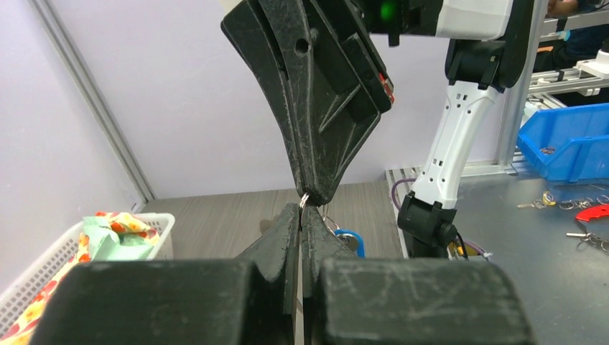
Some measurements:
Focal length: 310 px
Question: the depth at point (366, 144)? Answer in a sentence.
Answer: Point (366, 144) lies at roughly 816 mm from the camera.

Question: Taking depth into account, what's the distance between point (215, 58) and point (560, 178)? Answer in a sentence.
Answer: In the real scene, point (215, 58) and point (560, 178) are separated by 834 mm, point to point.

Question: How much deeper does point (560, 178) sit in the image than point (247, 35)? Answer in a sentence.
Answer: Along the optical axis, point (560, 178) is offset behind point (247, 35) by 515 mm.

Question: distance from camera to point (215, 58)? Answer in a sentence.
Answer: The distance from the camera to point (215, 58) is 726 mm.

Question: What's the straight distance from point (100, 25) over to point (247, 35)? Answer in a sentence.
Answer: The real-world distance between point (100, 25) and point (247, 35) is approximately 742 mm.

